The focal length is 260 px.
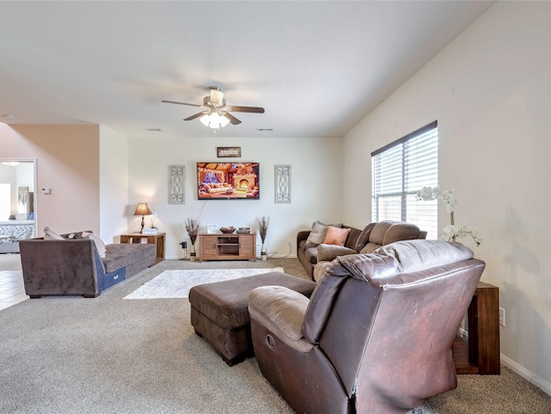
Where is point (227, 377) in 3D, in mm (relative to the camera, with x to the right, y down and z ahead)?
(-324, 1131, 1712)

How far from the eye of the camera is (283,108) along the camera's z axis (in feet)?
12.5

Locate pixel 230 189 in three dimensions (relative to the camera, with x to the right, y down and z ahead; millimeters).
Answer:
(-953, -371, 5480)

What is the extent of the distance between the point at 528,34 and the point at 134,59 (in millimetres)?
3084

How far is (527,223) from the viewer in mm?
1673

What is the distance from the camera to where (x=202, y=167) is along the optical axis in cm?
544

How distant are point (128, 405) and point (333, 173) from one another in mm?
5042

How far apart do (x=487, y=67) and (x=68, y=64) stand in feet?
12.2

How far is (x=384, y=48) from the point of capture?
236cm

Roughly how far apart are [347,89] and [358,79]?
287mm

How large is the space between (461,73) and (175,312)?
3.50m

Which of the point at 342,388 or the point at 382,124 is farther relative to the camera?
the point at 382,124

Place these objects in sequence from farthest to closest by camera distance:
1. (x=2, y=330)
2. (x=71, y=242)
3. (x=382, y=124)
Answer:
(x=382, y=124) → (x=71, y=242) → (x=2, y=330)

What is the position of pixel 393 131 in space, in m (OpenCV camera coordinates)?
(1.54, -0.99, 3.41)

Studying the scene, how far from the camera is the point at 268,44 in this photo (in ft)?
7.45

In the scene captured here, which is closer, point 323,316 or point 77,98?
point 323,316

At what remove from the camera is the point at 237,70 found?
2712 millimetres

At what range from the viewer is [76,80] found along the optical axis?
2.91 metres

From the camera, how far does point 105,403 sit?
147cm

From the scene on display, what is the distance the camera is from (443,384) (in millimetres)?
1450

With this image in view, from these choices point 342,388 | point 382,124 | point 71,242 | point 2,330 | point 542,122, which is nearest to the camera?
point 342,388

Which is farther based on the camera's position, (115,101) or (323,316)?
(115,101)

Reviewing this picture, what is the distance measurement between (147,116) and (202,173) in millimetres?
1592
